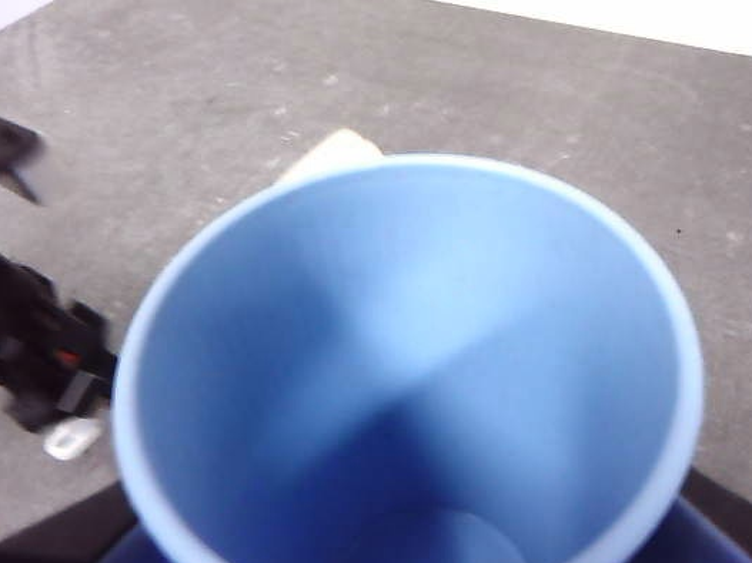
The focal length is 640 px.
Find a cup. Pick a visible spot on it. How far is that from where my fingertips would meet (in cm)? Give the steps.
Where the fingertips would meet: at (417, 429), depth ≈ 13.4 cm
Cup: at (411, 375), depth ≈ 13.7 cm
Forward = object depth − fingertip depth = 13.7 − 13.4 = 0.3 cm
Right of the fingertips ≈ -0.1 cm
Down from the fingertips ≈ -1.1 cm
Total distance = √(forward² + right² + down²) = √(0.3² + (-0.1)² + (-1.1)²) = 1.1 cm
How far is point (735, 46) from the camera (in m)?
0.644
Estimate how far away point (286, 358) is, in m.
0.117
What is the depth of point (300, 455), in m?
0.127
